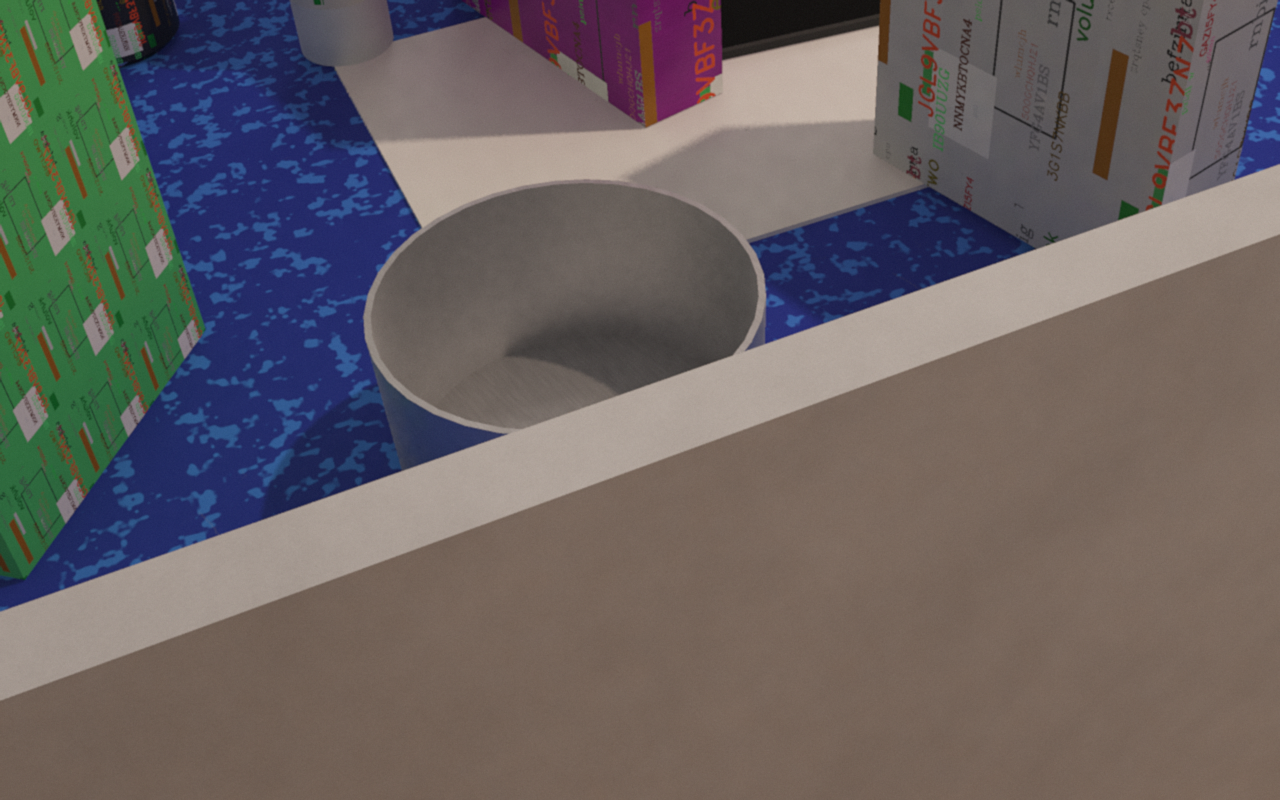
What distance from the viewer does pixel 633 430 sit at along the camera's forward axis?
0.967 ft

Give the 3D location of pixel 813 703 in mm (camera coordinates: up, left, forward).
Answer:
(-72, -41, 364)

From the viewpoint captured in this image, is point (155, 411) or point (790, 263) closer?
point (155, 411)

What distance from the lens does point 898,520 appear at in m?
0.333

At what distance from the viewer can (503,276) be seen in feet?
2.412

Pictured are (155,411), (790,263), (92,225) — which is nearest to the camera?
(92,225)

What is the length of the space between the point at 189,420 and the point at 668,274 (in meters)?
0.244

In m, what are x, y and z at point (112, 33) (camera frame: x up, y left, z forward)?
(0.234, 0.336, 0.982)

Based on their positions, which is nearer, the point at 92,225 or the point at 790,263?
the point at 92,225

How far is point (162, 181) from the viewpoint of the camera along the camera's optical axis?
904 millimetres

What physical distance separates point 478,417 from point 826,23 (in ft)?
1.283

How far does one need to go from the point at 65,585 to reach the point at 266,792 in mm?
416

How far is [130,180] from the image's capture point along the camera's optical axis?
71.4cm

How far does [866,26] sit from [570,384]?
36.8cm

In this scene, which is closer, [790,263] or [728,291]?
[728,291]

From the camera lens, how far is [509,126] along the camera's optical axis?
91.8cm

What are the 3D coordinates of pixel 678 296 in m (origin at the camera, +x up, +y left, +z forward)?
(0.049, -0.018, 0.735)

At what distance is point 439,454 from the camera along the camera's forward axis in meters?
0.620

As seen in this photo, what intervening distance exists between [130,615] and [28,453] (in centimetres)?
43.7

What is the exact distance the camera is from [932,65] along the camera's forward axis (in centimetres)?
79.8

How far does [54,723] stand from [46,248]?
44.1cm

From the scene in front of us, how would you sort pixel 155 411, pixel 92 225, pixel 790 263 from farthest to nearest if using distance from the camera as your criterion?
1. pixel 790 263
2. pixel 155 411
3. pixel 92 225

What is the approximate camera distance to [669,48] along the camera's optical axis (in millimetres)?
884
